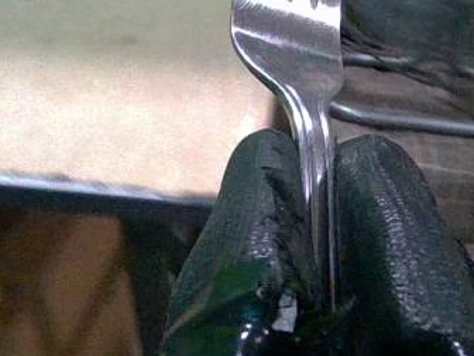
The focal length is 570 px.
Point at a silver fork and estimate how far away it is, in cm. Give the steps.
Pixel: (287, 30)
Edges: (246, 63), (342, 67)
Size in the image = √((342 - 246)² + (67 - 63)²) = 96 px
True size ≈ 2.1 cm
Distance = focal length × true size / size in the image = 570 × 2.1 / 96 = 12.5 cm
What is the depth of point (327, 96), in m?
0.11
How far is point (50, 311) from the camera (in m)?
0.62
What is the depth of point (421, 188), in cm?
7.8
